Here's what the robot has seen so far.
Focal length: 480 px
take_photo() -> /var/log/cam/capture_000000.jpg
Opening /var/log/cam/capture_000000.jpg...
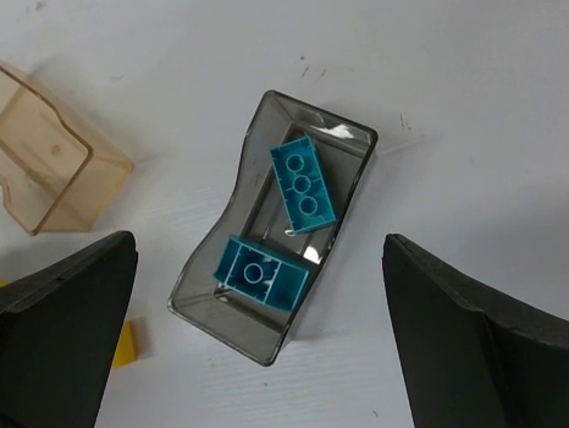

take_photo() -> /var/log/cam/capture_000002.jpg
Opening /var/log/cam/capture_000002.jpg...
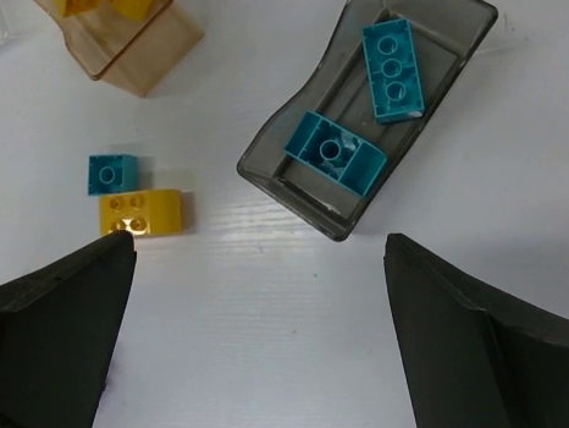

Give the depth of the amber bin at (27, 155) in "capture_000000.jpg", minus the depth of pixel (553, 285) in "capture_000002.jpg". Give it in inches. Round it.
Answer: 5 in
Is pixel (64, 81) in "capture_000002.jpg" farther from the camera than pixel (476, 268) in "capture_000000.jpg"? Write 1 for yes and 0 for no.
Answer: 1
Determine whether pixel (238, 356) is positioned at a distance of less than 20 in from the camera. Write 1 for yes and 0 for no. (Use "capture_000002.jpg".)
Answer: 1
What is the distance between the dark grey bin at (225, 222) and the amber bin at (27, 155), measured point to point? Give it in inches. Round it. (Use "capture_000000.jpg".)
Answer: 9 in
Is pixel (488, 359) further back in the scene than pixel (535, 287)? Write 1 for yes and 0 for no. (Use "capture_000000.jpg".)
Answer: 0
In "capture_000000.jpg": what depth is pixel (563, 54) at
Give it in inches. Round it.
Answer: 13 in
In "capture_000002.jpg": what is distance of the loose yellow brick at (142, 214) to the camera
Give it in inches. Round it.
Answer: 13 in
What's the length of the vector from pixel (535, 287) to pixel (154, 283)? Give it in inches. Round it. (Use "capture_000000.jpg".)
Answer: 11 in
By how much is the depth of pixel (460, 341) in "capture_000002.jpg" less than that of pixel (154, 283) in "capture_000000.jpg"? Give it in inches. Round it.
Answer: 12 in
